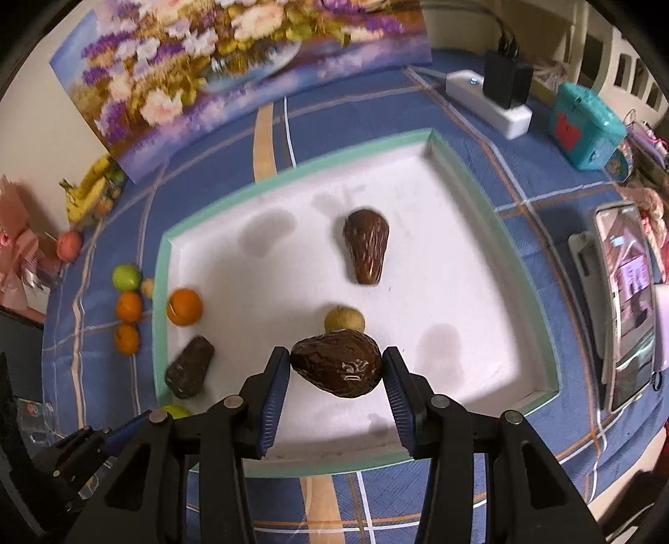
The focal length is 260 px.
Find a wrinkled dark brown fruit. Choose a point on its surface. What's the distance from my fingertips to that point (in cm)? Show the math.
Where the fingertips would meet: at (335, 357), depth ≈ 12.9 cm
Wrinkled dark brown fruit: at (340, 361), depth ≈ 10.8 cm
Ahead = object depth - fingertip depth = 10.8 - 12.9 = -2.1 cm
Right of the fingertips ≈ 0.2 cm
Down from the fingertips ≈ -0.4 cm
Distance = √(ahead² + right² + down²) = √((-2.1)² + 0.2² + (-0.4)²) = 2.1 cm
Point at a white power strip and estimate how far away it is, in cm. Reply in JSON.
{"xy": [463, 85], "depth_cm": 20.8}
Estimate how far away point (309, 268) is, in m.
0.201
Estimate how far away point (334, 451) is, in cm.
15.2
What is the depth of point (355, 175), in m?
0.220
